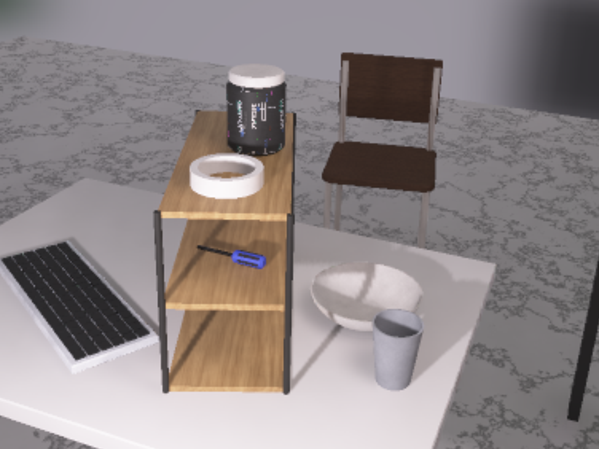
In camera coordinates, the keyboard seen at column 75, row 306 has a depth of one thousand one hundred ninety-seven millimetres.
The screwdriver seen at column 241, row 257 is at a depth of one thousand sixty-seven millimetres.
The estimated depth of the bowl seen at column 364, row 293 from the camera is one thousand two hundred sixty-six millimetres.
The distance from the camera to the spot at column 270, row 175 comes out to one thousand thirty-four millimetres.
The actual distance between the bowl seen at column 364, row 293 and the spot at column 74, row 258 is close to five hundred three millimetres.
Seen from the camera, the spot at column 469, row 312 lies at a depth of one thousand two hundred thirty-three millimetres.
